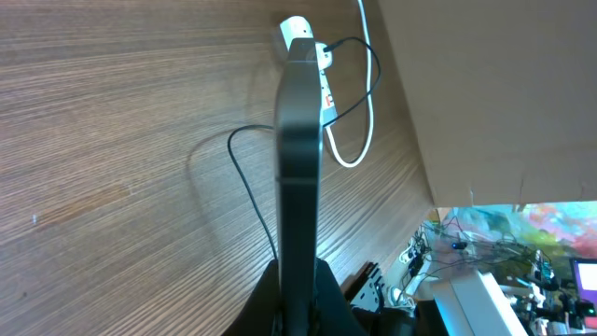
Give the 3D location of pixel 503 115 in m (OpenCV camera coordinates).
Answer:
(0.499, -0.131, 0.733)

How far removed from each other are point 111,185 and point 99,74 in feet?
0.416

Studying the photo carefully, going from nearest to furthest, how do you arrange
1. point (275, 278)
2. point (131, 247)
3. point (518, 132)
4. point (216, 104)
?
point (275, 278)
point (131, 247)
point (216, 104)
point (518, 132)

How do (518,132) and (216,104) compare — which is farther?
(518,132)

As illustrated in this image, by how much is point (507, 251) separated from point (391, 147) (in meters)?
1.912

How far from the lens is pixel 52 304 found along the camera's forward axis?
0.953ft

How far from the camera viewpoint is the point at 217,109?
440mm

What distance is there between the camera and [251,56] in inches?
19.47

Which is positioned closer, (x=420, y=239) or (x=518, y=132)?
(x=518, y=132)

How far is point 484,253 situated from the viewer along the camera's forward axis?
2237 millimetres

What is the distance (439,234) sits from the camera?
246.2 cm

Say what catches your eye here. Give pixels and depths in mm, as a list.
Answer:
- socket [296, 29]: 544 mm
- phone [298, 159]: 56 mm

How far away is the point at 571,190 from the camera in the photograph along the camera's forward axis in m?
0.697

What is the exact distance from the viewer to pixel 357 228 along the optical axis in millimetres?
643

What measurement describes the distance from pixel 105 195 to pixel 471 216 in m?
2.517

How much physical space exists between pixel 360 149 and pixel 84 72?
51.7 centimetres

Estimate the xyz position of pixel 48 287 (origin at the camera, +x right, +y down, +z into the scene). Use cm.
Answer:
(-24.2, 11.4, 29.0)

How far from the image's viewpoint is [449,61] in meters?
0.769
